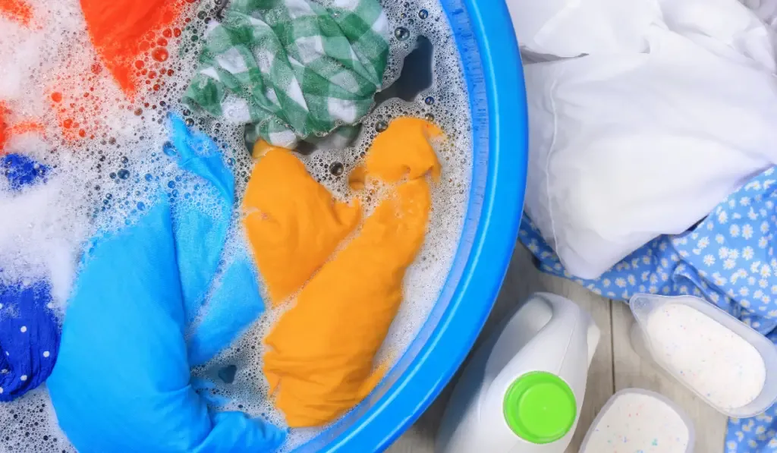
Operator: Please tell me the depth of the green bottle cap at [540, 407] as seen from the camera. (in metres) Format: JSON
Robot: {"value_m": 0.796}
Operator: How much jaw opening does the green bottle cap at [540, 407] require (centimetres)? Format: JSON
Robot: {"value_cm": 6.0}
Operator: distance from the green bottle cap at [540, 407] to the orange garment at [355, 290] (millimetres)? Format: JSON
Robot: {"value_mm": 185}
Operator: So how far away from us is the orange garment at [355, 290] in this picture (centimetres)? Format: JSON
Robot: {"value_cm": 85.3}
